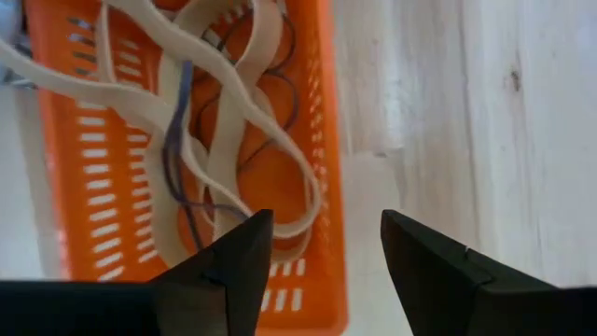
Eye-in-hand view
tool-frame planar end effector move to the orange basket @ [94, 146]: left by 10.2 centimeters / up by 1.9 centimeters
